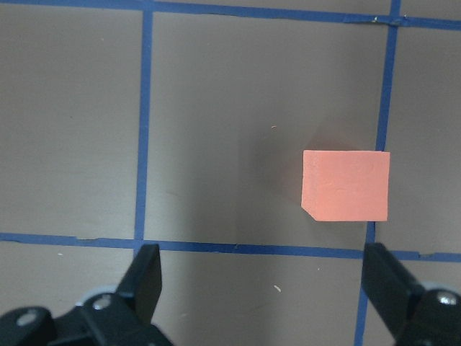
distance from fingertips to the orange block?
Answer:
The gap between the jaw tips and the orange block is about 0.154 metres.
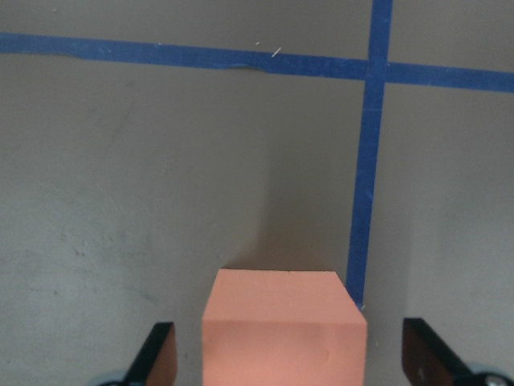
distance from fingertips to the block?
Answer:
The gap between the jaw tips and the block is about 0.027 metres.
